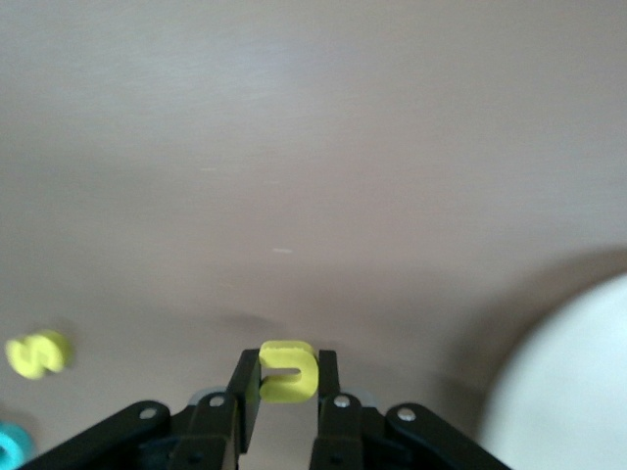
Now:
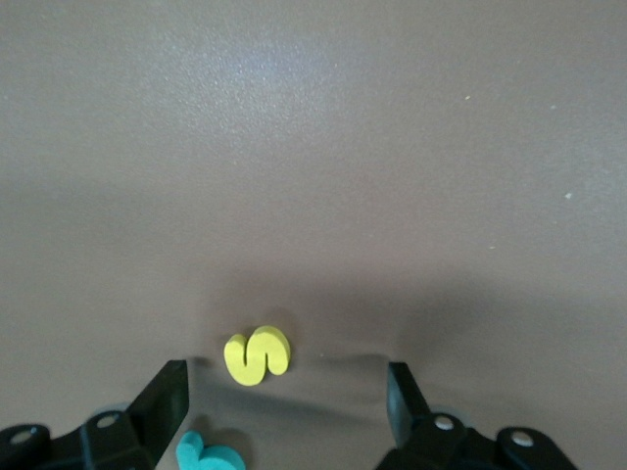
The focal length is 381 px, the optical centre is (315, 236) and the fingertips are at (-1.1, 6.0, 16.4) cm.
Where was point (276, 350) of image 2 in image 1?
[52, 353]
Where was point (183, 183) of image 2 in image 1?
out of view
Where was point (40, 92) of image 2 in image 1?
out of view
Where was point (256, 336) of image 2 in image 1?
[33, 339]
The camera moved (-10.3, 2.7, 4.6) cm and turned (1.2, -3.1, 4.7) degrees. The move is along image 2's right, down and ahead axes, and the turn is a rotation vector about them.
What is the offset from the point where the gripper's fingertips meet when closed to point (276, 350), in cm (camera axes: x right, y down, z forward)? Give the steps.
In image 1: (52, 353)
Lens distortion: small
With the camera's turn undone = (52, 353) rotated by (-1.2, 3.1, -4.7) degrees = (90, 377)
Disparity in x = 90 - 276 = -186 px
Pixels from centre = 90 - 315 = -225 px
Depth = (focal length * move right - pixels from centre * move ahead) / disparity = (381 * (-10.3) - (-225) * 4.6) / (-186) = (-3924.3 - (-1035)) / (-186) = -2889.3 / (-186) = 15.5 cm
Right of the camera = (x - centre x) * depth / focal length = (276 - 315) * 15.5 / 381 = -1.6 cm
Down from the camera = (y - centre y) * depth / focal length = (350 - 236) * 15.5 / 381 = 4.6 cm
Offset = (right, down, depth) - fingertips = (-1.6, 4.6, 15.5) - (-1.1, 6.0, 16.4) = (-0.5, -1.4, -0.9) cm
Between the fingers? maybe
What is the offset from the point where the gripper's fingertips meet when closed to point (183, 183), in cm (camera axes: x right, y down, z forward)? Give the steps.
In image 1: out of view, so can't triangulate
Depth ~ 15.2 cm
Right of the camera = (x - centre x) * depth / focal length = (183 - 315) * 15.2 / 381 = -5.3 cm
Down from the camera = (y - centre y) * depth / focal length = (183 - 236) * 15.2 / 381 = -2.1 cm
Offset = (right, down, depth) - fingertips = (-5.3, -2.1, 15.2) - (-1.1, 6.0, 16.4) = (-4.2, -8.1, -1.2) cm
Between the fingers? no
